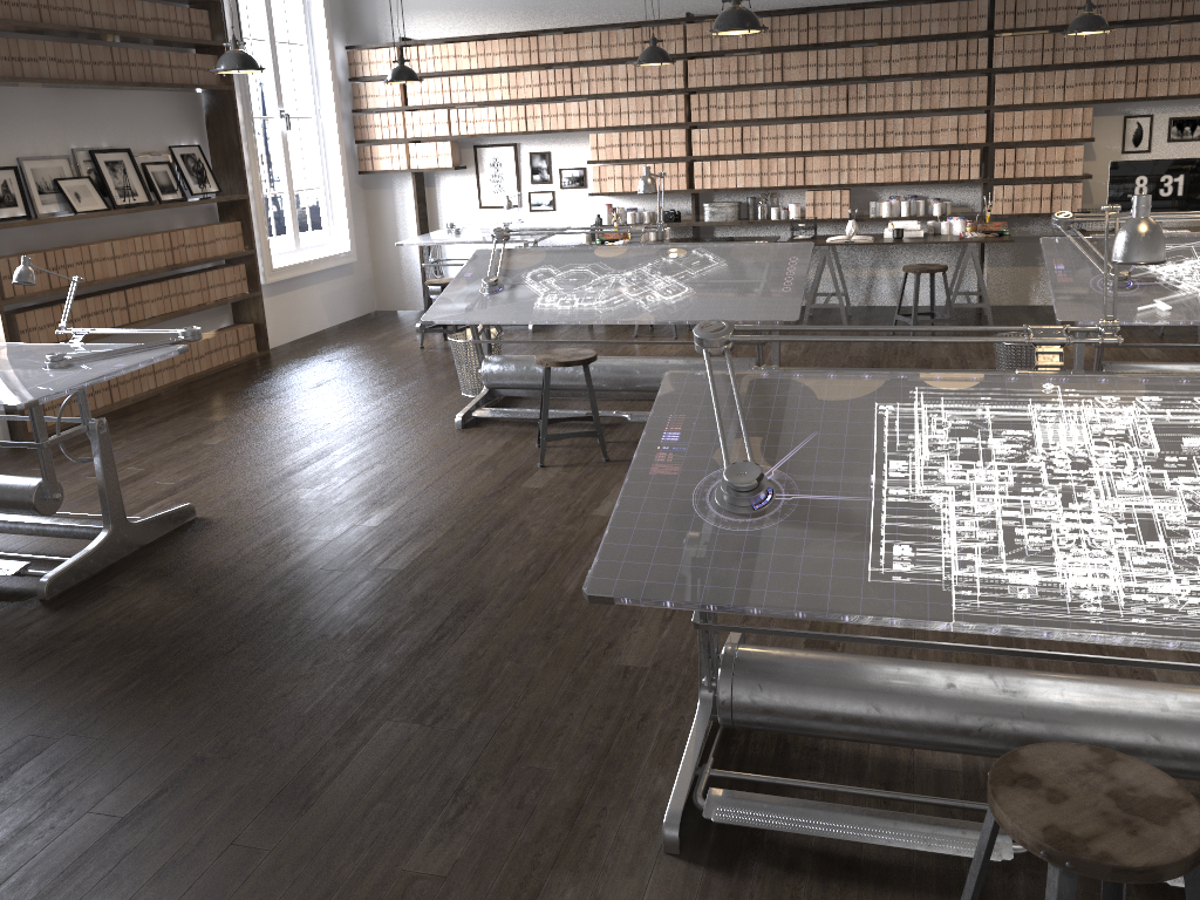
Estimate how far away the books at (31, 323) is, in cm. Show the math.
Opposite edges: (16, 322), (52, 322)
True size: about 21.5 cm
Size in the image = 52 - 16 = 36 px
Focal length: about 1040 px
Distance from the camera = focal length * true size / size in the image = 1040 * 21.5 / 36 = 621.1 cm
